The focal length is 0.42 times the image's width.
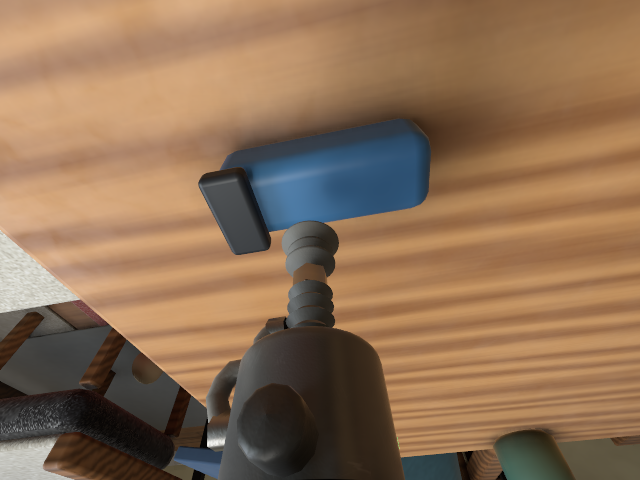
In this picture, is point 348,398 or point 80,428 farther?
point 80,428

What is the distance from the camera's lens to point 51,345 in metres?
1.65

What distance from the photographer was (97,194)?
0.21 m

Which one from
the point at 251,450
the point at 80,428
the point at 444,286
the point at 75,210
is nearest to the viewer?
the point at 251,450

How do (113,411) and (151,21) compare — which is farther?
(113,411)

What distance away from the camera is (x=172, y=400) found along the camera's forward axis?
2162 mm

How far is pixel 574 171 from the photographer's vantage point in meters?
0.21

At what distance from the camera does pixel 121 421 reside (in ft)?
3.81

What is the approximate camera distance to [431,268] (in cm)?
27.6

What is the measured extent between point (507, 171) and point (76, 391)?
1486mm

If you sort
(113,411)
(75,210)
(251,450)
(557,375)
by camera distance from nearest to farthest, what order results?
(251,450) → (75,210) → (557,375) → (113,411)

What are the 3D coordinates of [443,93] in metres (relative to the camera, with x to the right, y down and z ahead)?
(0.077, -0.091, 0.178)

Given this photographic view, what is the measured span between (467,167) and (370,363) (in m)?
0.19

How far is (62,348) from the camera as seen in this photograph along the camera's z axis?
1674mm

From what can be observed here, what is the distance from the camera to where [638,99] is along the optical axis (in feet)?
0.60

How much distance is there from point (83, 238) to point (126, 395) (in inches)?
97.78

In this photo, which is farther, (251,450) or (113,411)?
(113,411)

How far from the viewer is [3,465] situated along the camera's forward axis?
1083 millimetres

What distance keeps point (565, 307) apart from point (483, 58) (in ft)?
0.99

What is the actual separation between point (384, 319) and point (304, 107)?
0.795 ft

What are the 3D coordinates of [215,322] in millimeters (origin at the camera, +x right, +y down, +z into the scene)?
(-117, 93, 321)

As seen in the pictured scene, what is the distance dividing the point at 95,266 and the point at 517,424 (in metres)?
0.74

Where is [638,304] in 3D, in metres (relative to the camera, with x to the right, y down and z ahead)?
(0.360, 0.073, 0.323)
